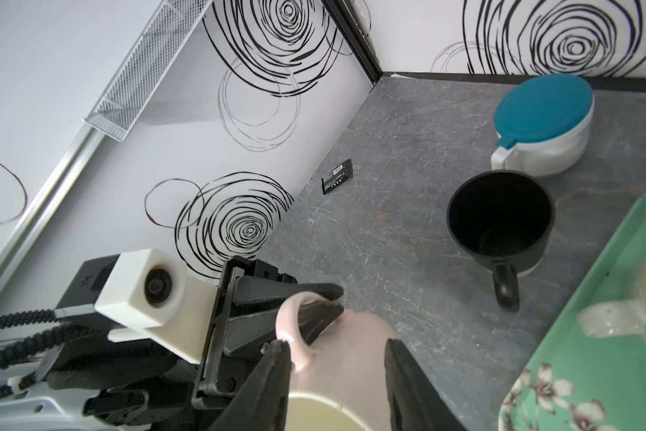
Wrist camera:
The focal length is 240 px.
Q1. Between the mug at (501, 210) and the image centre, which has the smaller pixel x-coordinate, the object or the centre?
A1. the centre

Q2. If you slide a card upward over the picture from the bottom, which of the mug or the handle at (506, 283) disappears later?
A2. the mug

Q3. Viewed in portrait after a clockwise quarter-turn, does the mug lie toward the top or bottom?
A3. bottom

